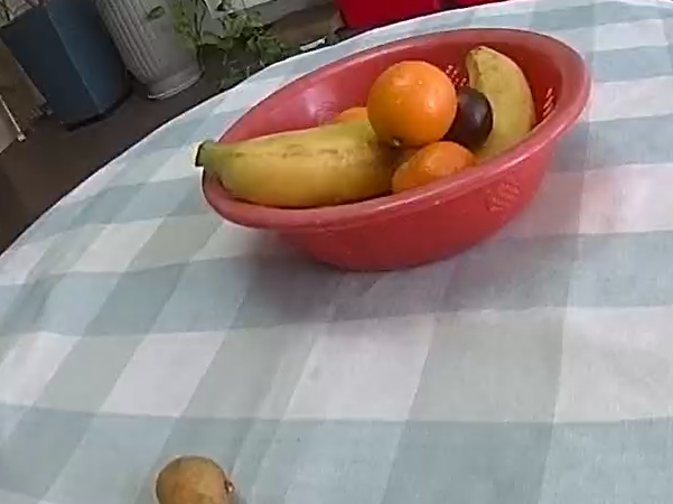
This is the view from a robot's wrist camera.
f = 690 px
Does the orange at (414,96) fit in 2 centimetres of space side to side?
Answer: No
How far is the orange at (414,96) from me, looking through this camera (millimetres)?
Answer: Maybe 273 millimetres.
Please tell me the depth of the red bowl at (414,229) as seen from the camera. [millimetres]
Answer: 278 millimetres, roughly.
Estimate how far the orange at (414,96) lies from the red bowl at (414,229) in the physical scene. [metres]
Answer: Just about 0.056 metres.
